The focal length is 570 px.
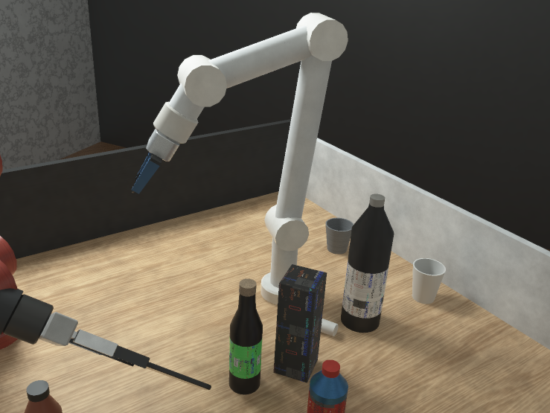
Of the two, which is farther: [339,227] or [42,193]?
[339,227]

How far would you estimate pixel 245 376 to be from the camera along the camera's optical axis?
1047 millimetres

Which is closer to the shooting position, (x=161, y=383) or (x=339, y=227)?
(x=161, y=383)

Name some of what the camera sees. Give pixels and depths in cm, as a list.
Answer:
- box (299, 322): 104.7 cm
- bottle (327, 395): 94.3 cm
- cup (426, 282): 131.6 cm

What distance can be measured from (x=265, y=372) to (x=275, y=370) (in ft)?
0.07

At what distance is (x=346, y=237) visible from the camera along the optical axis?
1.51 m

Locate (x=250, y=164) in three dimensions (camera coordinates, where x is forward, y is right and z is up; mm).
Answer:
(1760, -76, 130)

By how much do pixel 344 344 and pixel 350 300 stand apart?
0.09 meters

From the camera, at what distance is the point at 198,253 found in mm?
1506

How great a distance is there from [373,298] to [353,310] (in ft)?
0.18

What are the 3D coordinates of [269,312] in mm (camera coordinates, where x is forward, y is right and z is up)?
(1293, -13, -243)

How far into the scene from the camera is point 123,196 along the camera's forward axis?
1548 millimetres

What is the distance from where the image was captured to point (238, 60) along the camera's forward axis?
105.0 centimetres

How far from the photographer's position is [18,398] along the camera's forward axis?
1035 mm

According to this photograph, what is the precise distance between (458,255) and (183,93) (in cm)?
77.0

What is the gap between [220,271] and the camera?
56.51 inches

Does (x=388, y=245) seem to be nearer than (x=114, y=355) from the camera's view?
No

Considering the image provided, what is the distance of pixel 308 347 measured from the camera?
1064mm
